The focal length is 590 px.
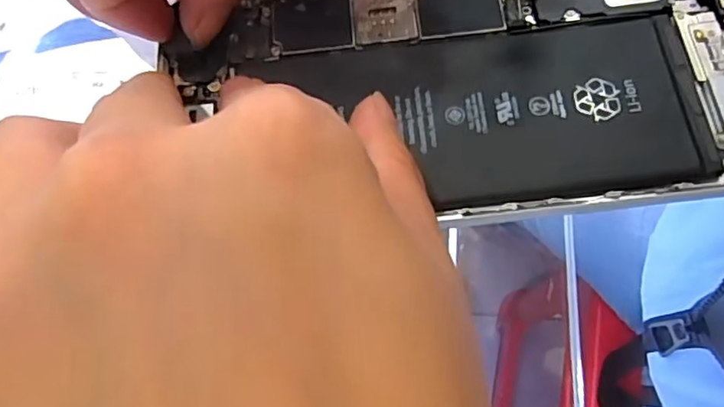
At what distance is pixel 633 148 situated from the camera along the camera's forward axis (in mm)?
139

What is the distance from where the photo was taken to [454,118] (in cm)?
14.8

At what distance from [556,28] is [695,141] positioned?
4.6 centimetres

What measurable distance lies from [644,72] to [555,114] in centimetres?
2.7

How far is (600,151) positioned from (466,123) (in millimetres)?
34

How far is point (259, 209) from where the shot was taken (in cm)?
7.5

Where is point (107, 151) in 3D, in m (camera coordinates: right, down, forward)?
(-0.032, -0.007, 0.077)

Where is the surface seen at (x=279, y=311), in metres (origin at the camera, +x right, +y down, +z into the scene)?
(-0.010, 0.013, 0.072)

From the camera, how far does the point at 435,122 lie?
14.8 cm

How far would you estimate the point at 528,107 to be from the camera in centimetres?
14.7

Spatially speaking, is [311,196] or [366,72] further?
[366,72]

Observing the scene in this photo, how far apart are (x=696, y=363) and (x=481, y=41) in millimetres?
163

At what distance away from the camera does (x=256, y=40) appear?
0.545ft

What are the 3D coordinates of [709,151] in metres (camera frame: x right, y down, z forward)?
(0.085, -0.013, 0.137)

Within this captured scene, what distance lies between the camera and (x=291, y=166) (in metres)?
0.078

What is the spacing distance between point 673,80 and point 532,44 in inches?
1.47

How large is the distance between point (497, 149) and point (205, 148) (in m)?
0.085

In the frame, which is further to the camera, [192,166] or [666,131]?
[666,131]

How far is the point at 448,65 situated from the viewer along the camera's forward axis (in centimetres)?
15.4

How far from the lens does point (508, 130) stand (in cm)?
14.5

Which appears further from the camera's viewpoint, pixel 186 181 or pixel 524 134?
pixel 524 134
